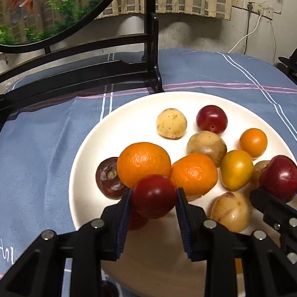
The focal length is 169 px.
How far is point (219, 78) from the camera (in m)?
0.304
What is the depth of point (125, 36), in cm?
22.1
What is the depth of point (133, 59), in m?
0.381
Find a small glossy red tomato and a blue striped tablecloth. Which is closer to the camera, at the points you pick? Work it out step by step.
Small glossy red tomato: pixel (154, 196), depth ≈ 10.4 cm
Blue striped tablecloth: pixel (16, 172), depth ≈ 17.8 cm
Depths: 10.4 < 17.8
Closer: small glossy red tomato
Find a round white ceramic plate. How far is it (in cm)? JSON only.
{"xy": [98, 150], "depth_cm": 18.4}
